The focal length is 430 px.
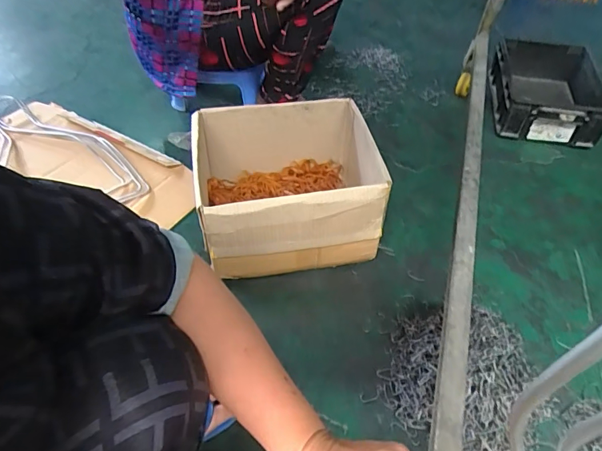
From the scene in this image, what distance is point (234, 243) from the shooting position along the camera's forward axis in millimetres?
710

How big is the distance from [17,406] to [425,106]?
3.831ft

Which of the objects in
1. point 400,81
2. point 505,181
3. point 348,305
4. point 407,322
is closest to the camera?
point 407,322

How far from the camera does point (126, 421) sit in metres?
0.257

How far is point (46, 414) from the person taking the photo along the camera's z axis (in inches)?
9.29

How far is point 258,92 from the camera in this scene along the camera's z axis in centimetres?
110.2

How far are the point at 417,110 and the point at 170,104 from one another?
664 millimetres

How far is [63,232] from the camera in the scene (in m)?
0.249

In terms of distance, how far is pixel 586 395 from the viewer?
0.665 meters

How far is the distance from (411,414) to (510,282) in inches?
13.68

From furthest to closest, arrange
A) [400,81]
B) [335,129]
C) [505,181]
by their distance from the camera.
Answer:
[400,81] > [505,181] > [335,129]

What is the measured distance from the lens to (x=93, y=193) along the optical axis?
306 mm

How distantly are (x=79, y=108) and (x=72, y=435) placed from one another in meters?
1.083

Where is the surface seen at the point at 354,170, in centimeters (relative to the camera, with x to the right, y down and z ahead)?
(12.0, -12.4, 97.1)

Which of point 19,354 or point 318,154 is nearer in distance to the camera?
point 19,354

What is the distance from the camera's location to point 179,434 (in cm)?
28.1

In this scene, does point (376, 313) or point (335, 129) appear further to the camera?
point (335, 129)

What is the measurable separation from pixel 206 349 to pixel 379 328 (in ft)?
1.497

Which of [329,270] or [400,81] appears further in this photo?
[400,81]

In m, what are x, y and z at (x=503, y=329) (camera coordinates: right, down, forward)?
(0.299, 0.153, 0.632)

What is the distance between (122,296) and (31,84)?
124.0 centimetres

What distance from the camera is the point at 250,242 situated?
0.712 metres

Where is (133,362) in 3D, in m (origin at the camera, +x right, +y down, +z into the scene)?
(-0.105, 0.086, 0.272)
